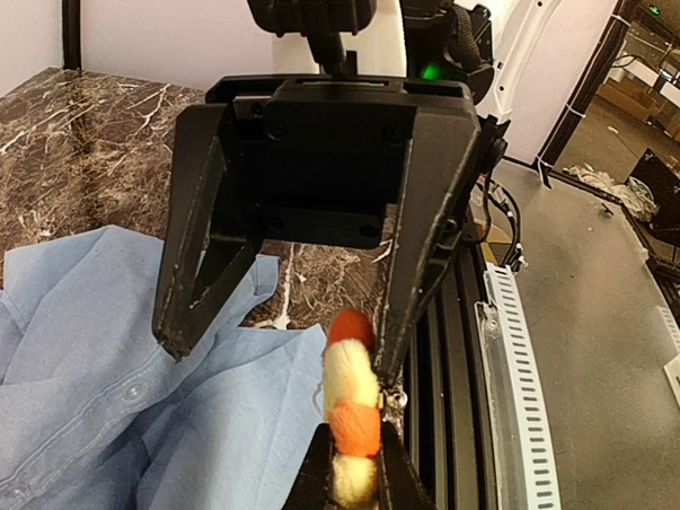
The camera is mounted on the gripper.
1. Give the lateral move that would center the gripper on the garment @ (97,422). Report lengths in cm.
Roughly 12.0 centimeters to the left.
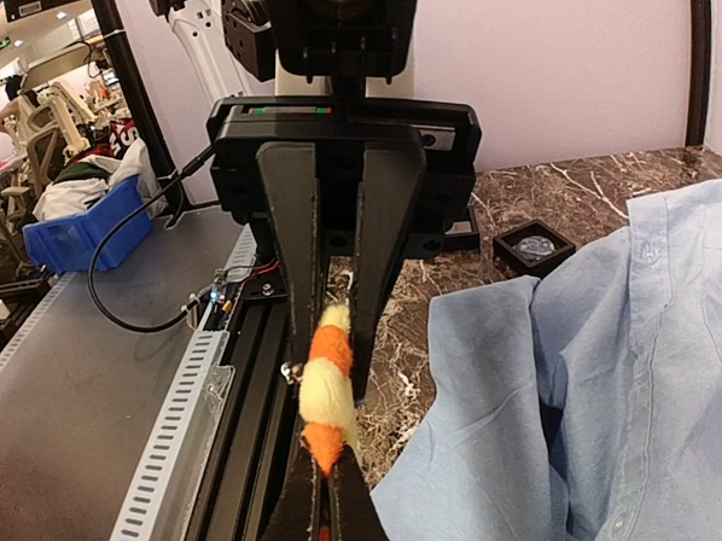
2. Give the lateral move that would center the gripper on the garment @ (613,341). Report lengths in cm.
Roughly 17.5 centimeters to the right.
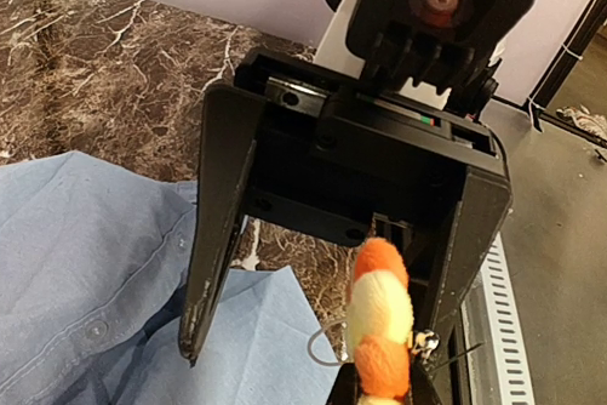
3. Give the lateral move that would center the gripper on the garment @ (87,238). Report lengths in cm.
Roughly 14.2 centimeters to the left.
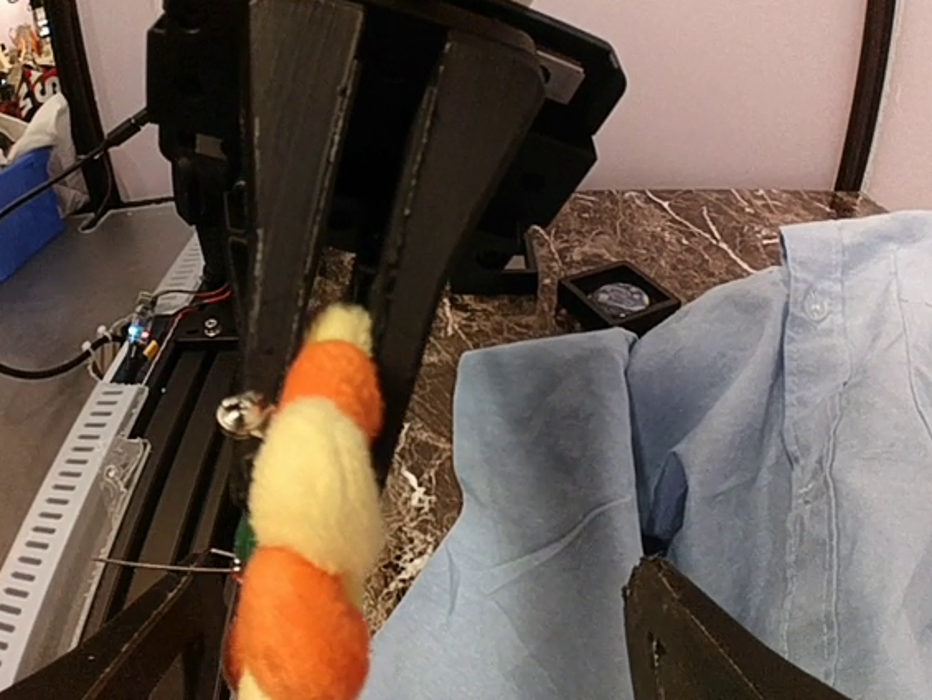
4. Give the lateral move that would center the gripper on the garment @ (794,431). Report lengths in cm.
Roughly 13.9 centimeters to the right.
